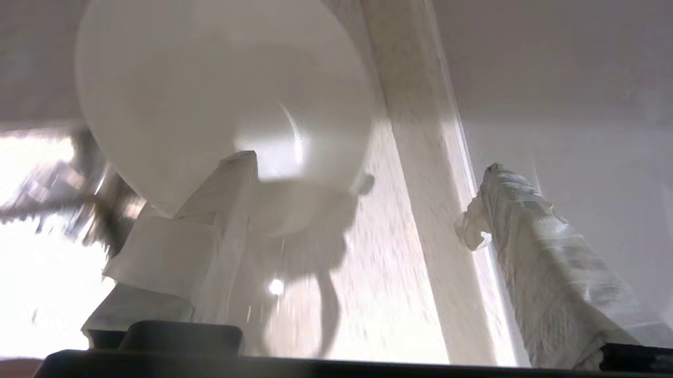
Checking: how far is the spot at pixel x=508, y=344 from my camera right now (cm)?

23.0 centimetres.

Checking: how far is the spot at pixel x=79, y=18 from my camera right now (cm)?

14.5 centimetres.

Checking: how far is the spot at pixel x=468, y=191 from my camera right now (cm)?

22.8 centimetres.

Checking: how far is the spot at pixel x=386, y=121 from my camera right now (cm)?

25.2 centimetres.

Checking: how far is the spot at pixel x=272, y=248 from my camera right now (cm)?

20.0 centimetres.

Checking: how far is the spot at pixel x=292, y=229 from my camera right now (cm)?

20.4 centimetres.

